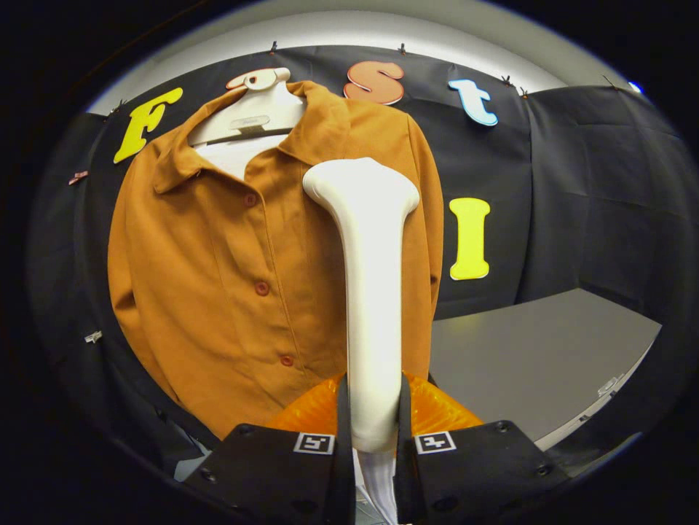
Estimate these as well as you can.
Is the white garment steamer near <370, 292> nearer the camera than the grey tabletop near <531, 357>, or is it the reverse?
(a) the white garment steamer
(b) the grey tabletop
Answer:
a
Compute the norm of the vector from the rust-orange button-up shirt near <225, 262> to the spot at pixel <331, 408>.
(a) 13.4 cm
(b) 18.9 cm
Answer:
b
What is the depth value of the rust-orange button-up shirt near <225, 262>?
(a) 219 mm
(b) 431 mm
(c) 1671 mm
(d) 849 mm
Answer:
a
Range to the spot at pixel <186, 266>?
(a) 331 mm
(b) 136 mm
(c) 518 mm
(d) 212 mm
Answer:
d
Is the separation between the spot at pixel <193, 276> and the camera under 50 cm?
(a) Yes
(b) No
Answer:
a
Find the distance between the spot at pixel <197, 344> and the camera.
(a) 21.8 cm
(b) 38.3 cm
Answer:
a
